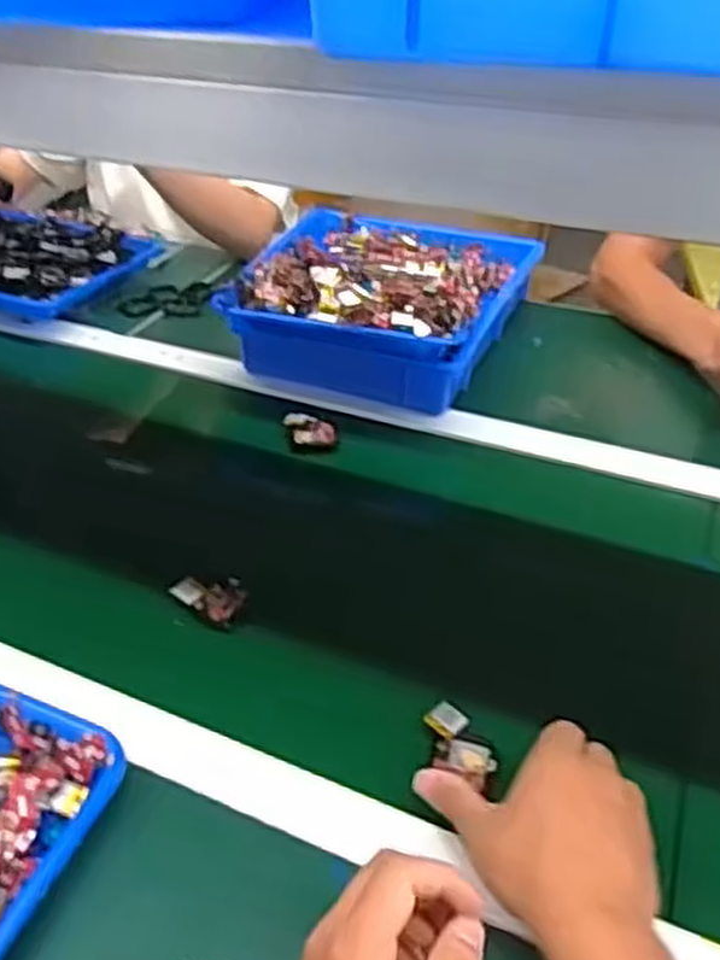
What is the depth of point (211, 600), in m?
0.685
